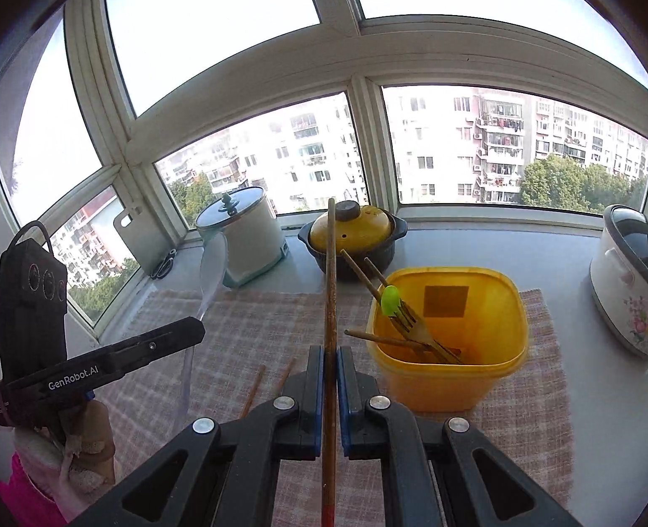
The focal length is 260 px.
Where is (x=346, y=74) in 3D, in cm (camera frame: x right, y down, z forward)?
(3.9, -34.5, 37.7)

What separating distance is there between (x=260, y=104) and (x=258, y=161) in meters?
0.168

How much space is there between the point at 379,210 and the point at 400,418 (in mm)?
430

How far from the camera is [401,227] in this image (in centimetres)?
42.9

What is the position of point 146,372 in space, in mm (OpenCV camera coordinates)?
(-368, 215, 406)

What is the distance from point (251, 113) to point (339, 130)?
200 millimetres

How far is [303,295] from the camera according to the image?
469 mm

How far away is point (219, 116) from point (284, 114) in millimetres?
148

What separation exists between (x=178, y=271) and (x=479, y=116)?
2.843 feet

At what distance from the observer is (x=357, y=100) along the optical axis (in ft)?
1.373

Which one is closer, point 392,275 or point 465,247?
point 392,275

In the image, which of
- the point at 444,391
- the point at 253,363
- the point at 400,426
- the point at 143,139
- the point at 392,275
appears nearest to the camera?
the point at 400,426

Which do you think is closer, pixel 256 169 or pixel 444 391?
pixel 444 391

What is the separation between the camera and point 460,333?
284mm

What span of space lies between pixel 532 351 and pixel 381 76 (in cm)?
51.5

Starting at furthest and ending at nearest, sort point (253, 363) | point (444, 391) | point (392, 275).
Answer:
point (253, 363) > point (392, 275) > point (444, 391)

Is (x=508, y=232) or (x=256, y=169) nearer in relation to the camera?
(x=508, y=232)

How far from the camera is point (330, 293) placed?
0.138 m

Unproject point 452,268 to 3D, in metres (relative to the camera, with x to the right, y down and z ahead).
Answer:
(0.132, 0.003, 0.243)

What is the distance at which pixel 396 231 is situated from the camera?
0.426m

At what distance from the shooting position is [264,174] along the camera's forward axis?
0.633 metres

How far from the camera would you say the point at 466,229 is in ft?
1.679

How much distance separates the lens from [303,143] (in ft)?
1.814
